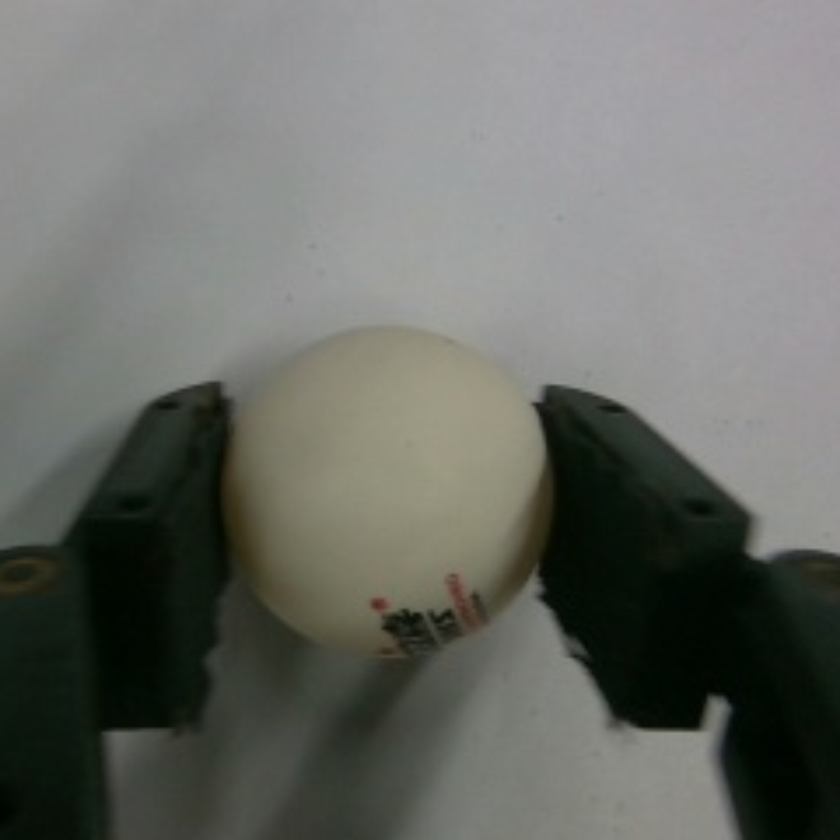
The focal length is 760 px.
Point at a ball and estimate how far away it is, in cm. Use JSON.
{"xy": [386, 463], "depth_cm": 7.5}
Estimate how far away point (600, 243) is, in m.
0.125
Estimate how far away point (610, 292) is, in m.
0.124
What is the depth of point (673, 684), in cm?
7.4
